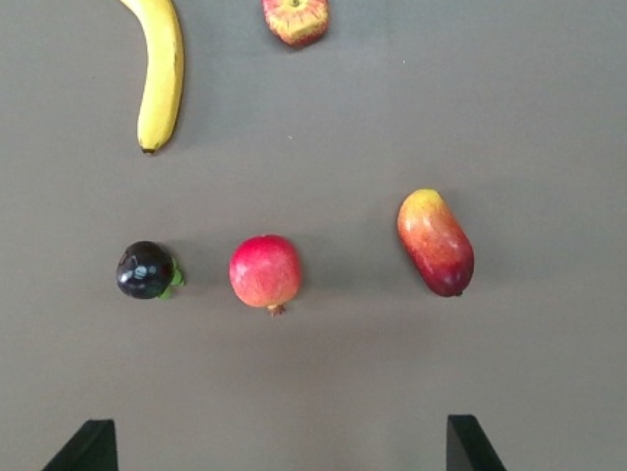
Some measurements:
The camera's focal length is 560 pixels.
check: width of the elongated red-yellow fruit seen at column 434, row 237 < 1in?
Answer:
no
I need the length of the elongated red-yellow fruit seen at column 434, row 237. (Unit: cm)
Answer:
11.7cm
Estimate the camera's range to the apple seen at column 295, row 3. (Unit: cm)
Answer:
54.0cm
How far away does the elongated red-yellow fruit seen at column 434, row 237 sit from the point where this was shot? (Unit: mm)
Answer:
589mm
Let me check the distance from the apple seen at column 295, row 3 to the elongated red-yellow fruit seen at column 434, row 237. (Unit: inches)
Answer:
10.8in
